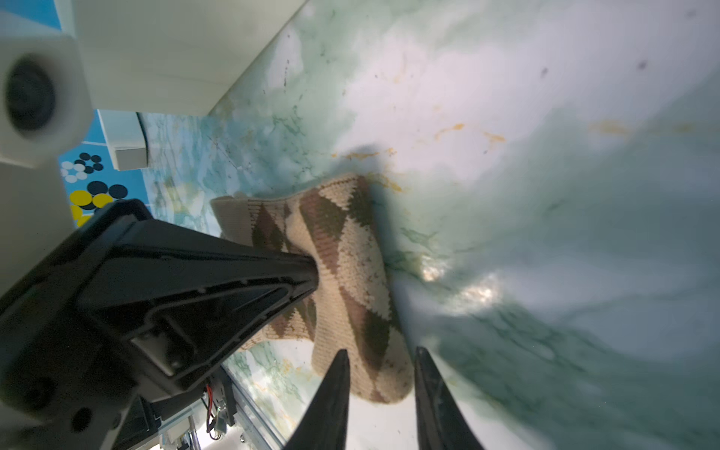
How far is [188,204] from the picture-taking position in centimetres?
31.2

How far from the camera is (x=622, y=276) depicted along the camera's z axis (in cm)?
6.0

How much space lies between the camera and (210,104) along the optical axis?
190mm

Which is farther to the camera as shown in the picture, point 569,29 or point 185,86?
point 185,86

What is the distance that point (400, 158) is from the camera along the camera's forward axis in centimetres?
9.5

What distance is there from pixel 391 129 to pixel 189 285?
97 millimetres

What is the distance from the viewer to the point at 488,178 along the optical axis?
3.00 inches

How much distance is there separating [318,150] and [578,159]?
0.103 meters

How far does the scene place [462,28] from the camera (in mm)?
73

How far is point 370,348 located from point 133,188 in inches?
28.24

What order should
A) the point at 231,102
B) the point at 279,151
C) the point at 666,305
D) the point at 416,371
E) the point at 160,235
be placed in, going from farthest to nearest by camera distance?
the point at 231,102 → the point at 279,151 → the point at 160,235 → the point at 416,371 → the point at 666,305

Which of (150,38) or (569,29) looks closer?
(569,29)

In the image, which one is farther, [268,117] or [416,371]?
[268,117]

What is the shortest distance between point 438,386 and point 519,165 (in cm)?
6.3

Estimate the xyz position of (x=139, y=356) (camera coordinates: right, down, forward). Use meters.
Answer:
(-0.095, 0.051, 0.099)

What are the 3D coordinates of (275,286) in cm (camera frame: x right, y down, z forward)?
(-4.9, 3.0, 11.8)

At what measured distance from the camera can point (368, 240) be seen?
9.7cm

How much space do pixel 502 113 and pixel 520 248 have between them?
0.120 feet

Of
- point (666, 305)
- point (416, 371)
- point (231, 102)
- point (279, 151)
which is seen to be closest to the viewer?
point (666, 305)

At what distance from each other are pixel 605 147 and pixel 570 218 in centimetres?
1.7

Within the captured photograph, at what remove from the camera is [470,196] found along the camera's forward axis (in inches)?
3.18

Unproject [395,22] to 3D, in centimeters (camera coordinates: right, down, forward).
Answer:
(0.5, -6.3, 8.6)

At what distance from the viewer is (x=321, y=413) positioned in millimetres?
63
